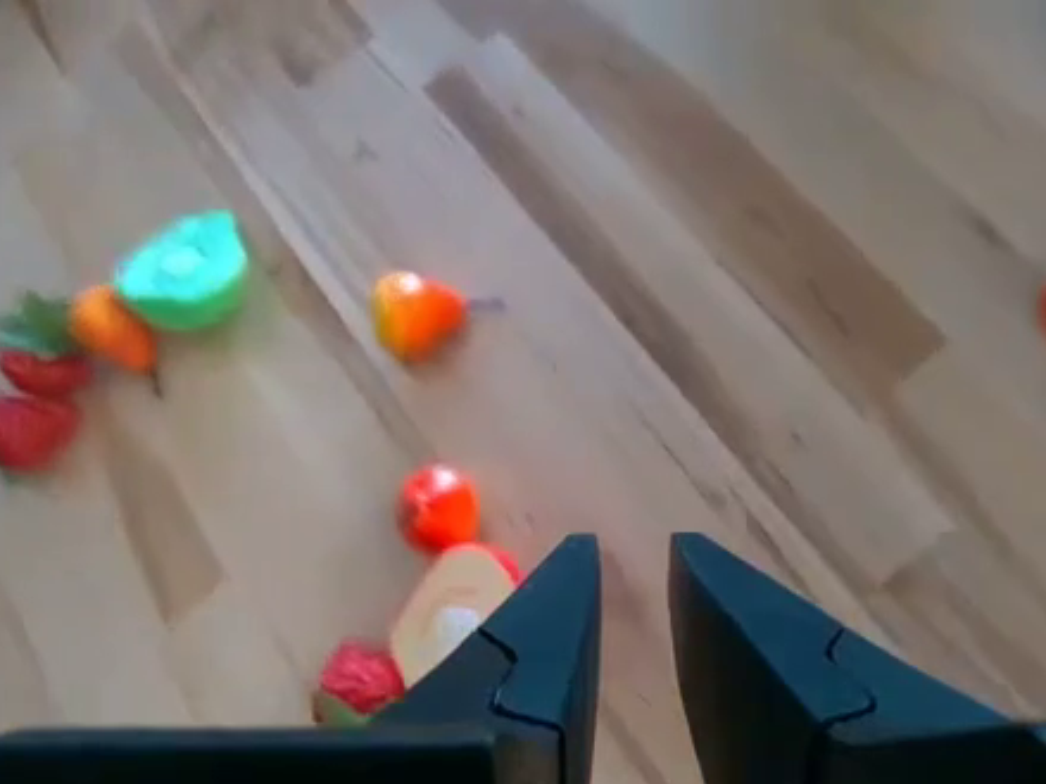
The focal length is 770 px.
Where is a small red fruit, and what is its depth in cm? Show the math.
Location: (436, 504)
Edge pixels: (400, 520), (479, 494)
Apparent size = √((479 − 400)² + (520 − 494)²) = 83 px
Physical size ≈ 2.9 cm
Distance from the camera = focal length × physical size / apparent size = 770 × 2.9 / 83 = 26.9 cm
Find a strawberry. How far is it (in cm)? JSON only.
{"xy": [360, 680], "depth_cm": 25.2}
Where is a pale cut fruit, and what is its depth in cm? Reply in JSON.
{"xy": [443, 609], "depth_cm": 25.1}
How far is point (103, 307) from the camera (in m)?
0.302
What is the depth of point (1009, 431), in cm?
26.5
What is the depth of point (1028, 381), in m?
0.268
